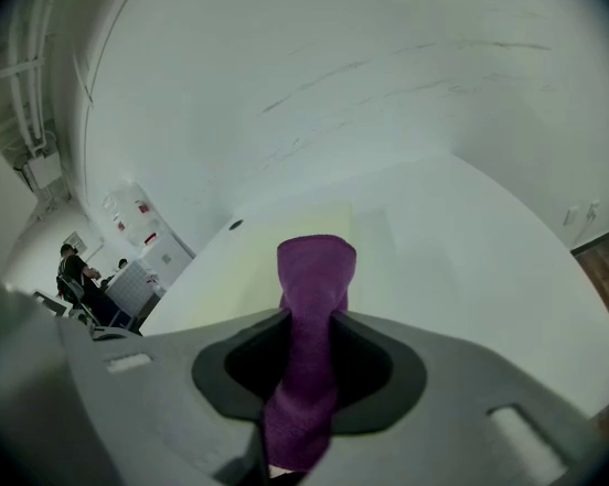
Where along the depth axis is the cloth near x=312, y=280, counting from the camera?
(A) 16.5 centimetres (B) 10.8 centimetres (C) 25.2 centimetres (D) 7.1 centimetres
(B)
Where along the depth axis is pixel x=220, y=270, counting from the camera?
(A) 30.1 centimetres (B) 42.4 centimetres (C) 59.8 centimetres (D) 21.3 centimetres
(B)
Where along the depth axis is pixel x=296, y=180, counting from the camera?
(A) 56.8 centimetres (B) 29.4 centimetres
(A)
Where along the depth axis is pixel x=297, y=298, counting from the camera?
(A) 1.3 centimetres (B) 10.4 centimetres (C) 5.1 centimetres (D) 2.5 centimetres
(B)
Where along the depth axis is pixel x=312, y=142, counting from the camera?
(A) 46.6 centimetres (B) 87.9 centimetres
(A)
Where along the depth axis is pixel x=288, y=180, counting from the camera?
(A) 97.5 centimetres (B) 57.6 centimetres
(B)
